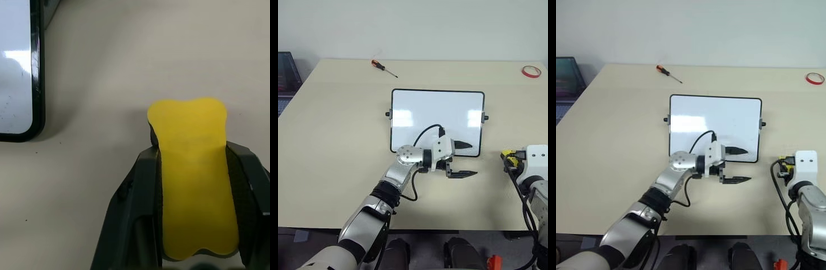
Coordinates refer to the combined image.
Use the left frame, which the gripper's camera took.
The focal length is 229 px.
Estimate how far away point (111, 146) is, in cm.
10.7
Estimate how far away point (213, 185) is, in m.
0.082
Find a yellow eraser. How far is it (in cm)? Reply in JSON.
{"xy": [189, 167], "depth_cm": 8.6}
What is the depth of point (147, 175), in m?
0.070
